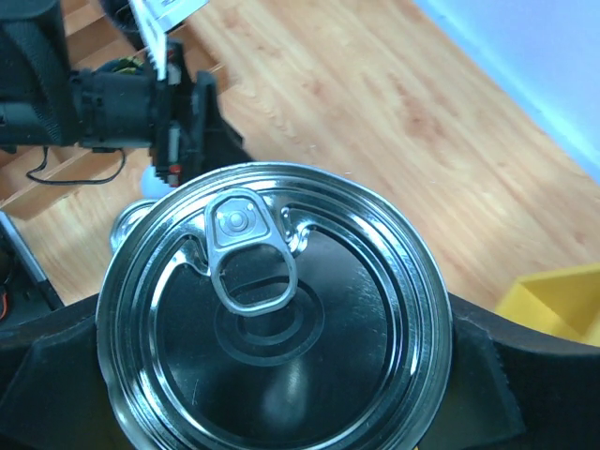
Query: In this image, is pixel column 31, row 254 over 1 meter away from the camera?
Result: no
